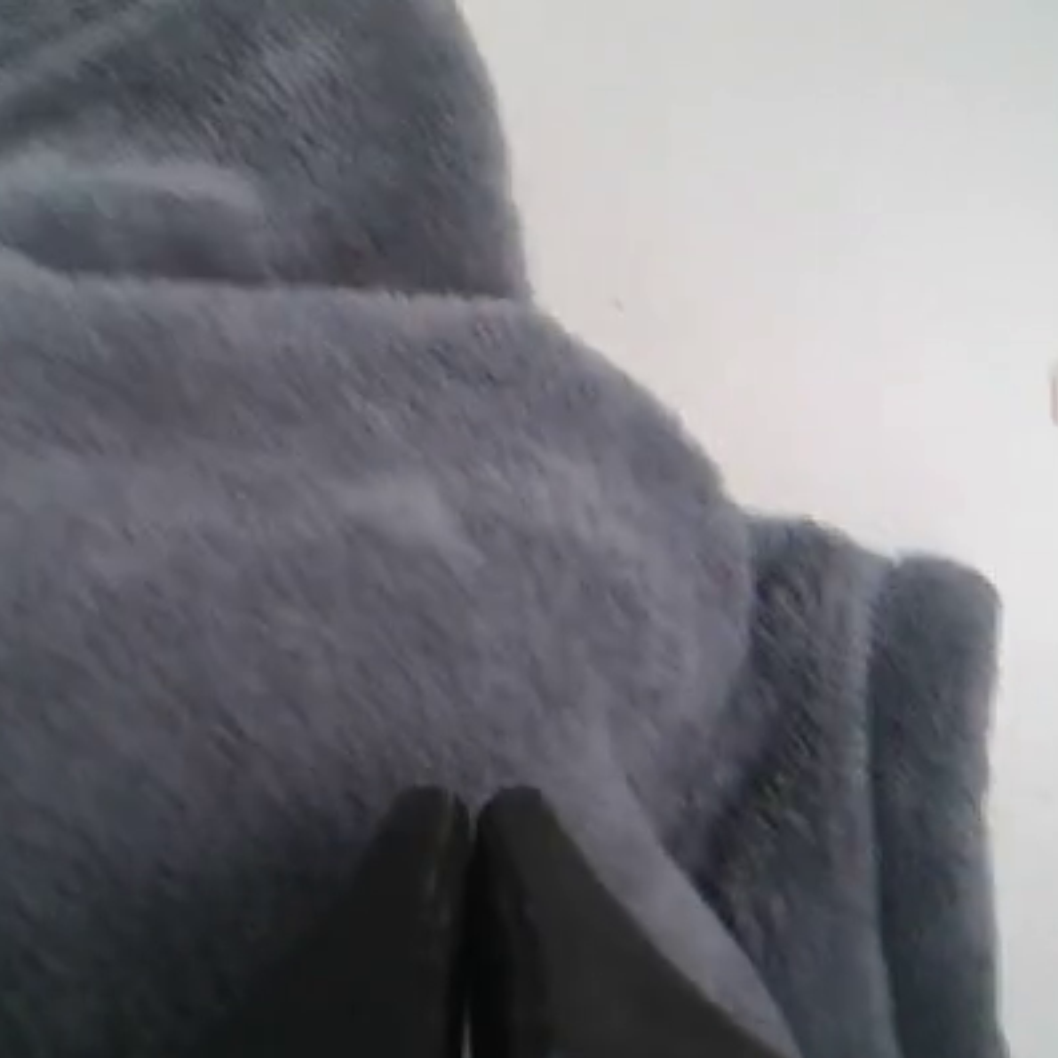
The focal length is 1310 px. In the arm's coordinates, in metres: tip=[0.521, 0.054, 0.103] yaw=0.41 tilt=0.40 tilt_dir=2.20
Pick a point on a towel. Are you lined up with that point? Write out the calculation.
Towel: pixel (137, 587)
Where the gripper would land: (508, 800)
Offset right in the picture: about -0.040 m
Offset up in the picture: about 0.034 m
Picture right, in the arm's axes = (cos(yaw), sin(yaw)) = (cos(0.41), sin(0.41)) = (0.917, 0.399)
Picture up, in the arm's axes = (-sin(yaw), cos(yaw)) = (-0.399, 0.917)
Move = offset right * picture right + offset up * picture up = -0.040 * (0.917, 0.399) + 0.034 * (-0.399, 0.917) = (-0.050, 0.015) m
Target = tip + move = (0.521, 0.054) + (-0.050, 0.015) = (0.471, 0.069) m
Length of the move = sqrt((-0.050)^2 + 0.015^2) = 0.052 m
Lined up (within 0.02 m)? 0.052 >= 0.02, so no
